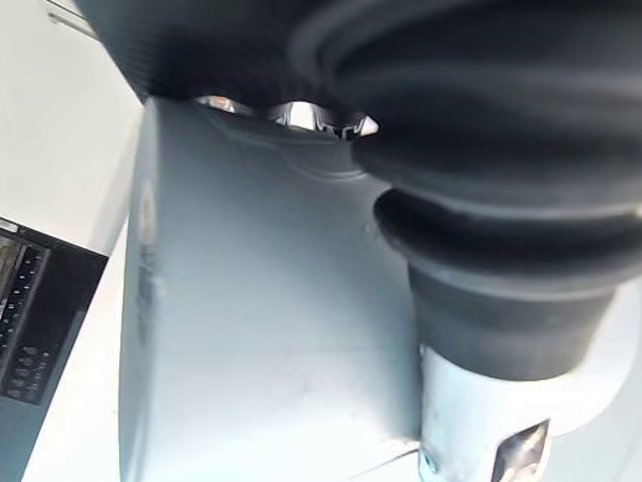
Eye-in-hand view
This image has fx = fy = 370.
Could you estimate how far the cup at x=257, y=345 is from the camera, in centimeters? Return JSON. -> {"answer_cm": 7.0}
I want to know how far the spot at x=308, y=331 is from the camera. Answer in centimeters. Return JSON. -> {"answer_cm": 7.4}
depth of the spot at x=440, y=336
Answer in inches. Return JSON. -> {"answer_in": 2.7}
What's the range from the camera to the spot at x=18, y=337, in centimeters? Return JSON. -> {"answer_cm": 80.5}
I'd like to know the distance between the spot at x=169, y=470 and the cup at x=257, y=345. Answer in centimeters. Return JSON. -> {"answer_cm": 2.3}
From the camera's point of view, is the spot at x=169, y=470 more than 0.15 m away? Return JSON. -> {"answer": false}
